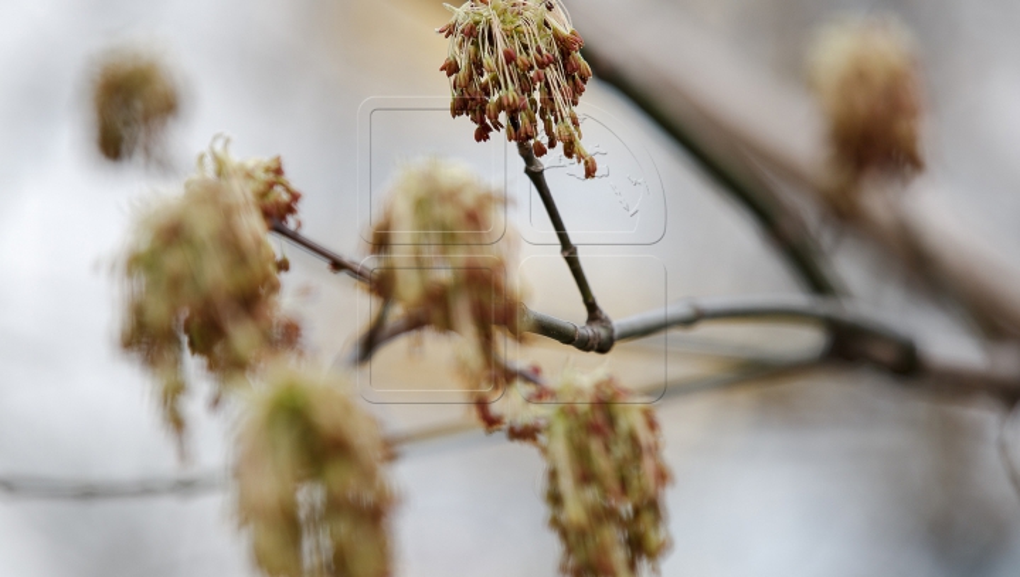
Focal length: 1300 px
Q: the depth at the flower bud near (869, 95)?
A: 29.3 cm from the camera.
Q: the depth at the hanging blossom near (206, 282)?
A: 16.5 cm from the camera.
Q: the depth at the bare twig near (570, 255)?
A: 17.6 cm from the camera.
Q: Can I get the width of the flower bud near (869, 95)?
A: It's about 2.3 cm across.
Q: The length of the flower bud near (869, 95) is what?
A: Maybe 3.4 cm.
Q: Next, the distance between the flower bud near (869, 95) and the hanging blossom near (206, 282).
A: It's about 18.1 cm.
